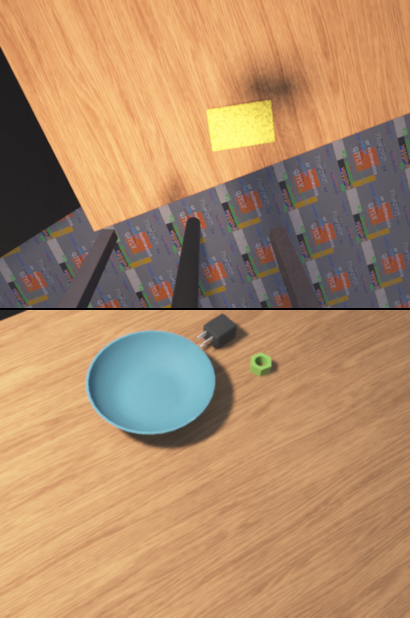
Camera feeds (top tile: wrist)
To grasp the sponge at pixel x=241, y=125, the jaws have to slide right.
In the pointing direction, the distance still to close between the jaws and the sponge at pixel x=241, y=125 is 0.149 meters.
